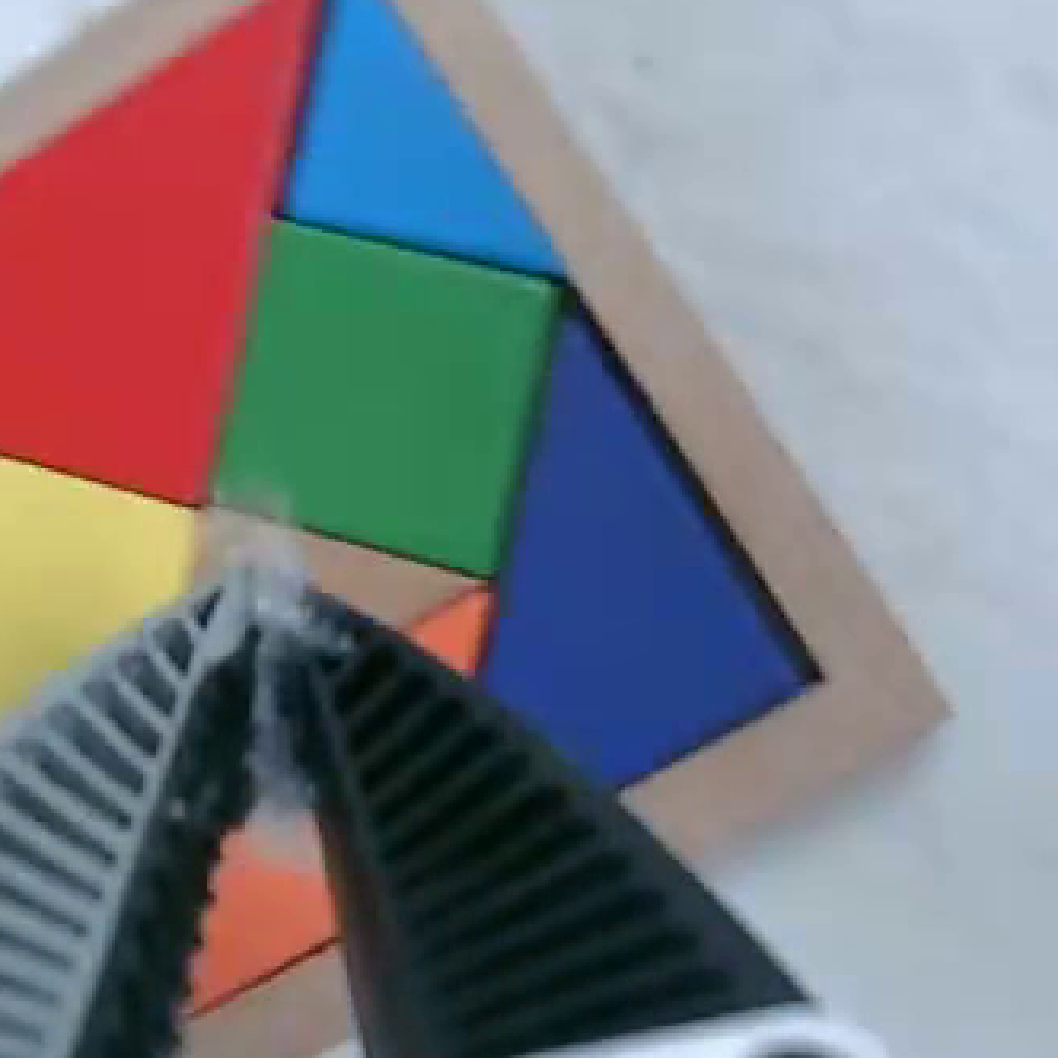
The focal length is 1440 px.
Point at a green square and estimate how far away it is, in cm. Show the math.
Position in the image: (380, 425)
Edges: (350, 541), (419, 252)
Size in pixels = sqrt((419 - 350)^2 + (541 - 252)^2) = 297 px
Actual size ≈ 3.5 cm
Distance from the camera = focal length * actual size / size in pixels = 1440 * 3.5 / 297 = 17.0 cm
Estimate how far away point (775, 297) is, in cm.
16.9
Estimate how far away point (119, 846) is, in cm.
9.5
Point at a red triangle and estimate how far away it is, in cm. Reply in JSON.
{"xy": [62, 317], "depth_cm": 17.7}
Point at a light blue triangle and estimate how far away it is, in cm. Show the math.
Position in the image: (393, 164)
Edges: (294, 219), (461, 108)
Size in pixels = sqrt((461 - 294)^2 + (219 - 108)^2) = 201 px
Actual size ≈ 2.4 cm
Distance from the camera = focal length * actual size / size in pixels = 1440 * 2.4 / 201 = 17.2 cm
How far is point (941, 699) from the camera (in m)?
0.154
